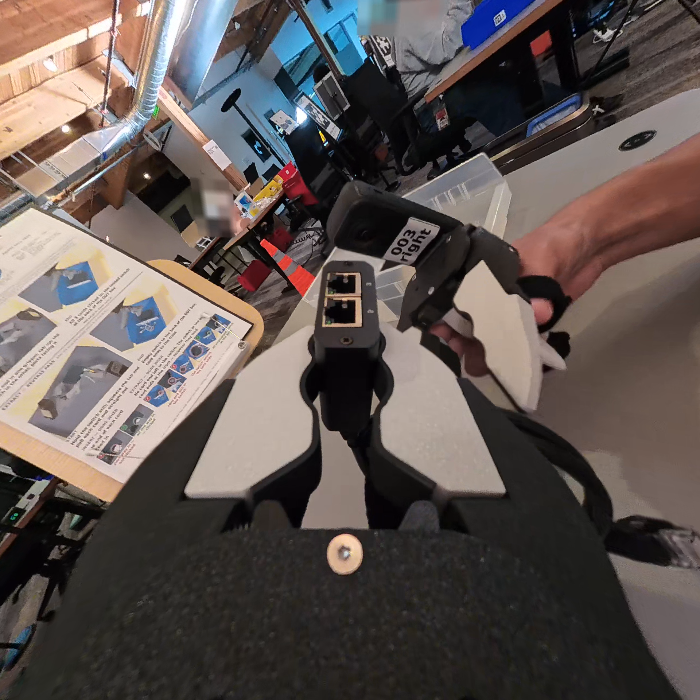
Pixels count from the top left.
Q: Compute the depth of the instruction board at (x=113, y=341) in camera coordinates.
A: about 0.447 m
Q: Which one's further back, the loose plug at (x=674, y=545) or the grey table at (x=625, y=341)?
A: the grey table
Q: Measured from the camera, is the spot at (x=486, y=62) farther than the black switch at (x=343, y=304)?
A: yes
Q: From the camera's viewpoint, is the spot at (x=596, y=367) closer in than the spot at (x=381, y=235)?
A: no
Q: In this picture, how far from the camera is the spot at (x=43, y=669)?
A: about 0.041 m
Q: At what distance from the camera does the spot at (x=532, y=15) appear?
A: about 1.051 m
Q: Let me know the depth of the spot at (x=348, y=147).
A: about 3.270 m
